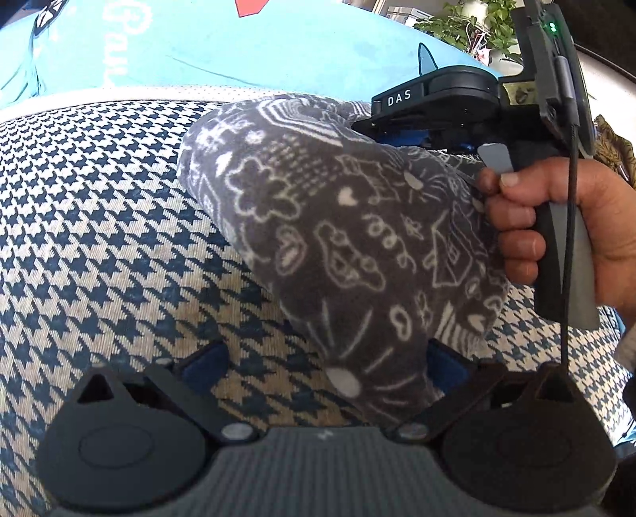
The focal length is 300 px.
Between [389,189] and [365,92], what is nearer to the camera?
[389,189]

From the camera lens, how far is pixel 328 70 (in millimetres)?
345

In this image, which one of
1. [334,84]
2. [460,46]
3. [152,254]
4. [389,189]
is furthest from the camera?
[460,46]

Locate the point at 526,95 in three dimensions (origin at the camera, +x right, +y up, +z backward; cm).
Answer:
(10.3, 9.2, -10.4)

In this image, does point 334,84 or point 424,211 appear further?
point 334,84

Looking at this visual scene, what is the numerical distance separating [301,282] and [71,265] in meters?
0.160

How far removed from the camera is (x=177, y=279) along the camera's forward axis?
0.164 meters

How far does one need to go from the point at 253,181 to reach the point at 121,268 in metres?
0.108

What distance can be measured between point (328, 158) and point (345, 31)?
338 millimetres

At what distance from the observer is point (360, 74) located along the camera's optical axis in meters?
0.358

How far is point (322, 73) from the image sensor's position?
0.347 metres

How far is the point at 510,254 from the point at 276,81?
0.360 m

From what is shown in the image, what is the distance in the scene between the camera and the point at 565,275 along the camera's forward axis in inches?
4.35

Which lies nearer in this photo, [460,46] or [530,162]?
[530,162]

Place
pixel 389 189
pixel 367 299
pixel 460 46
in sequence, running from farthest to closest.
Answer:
pixel 460 46
pixel 389 189
pixel 367 299

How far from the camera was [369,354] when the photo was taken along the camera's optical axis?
0.399 ft

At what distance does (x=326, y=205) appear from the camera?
0.127 meters

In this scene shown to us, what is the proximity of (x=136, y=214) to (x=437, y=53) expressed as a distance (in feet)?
1.586

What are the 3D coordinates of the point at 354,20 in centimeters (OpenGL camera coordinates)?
(4.3, 36.2, -30.5)

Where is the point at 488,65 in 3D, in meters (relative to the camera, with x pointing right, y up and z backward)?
(0.816, 1.043, -1.033)

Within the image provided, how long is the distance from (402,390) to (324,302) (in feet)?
0.176

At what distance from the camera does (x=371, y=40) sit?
32.8cm

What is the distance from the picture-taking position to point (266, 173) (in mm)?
127
